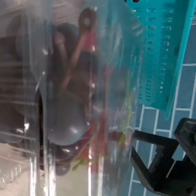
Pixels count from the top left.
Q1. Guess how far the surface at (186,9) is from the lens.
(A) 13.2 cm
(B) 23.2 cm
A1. B

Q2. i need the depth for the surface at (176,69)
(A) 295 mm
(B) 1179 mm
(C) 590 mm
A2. A

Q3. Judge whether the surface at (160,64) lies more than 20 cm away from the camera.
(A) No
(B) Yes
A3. B

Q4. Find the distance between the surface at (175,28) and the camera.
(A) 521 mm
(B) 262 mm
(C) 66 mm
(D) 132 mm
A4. B

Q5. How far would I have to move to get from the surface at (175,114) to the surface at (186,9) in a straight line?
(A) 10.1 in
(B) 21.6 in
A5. B

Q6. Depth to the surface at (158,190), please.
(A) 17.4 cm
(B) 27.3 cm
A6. B

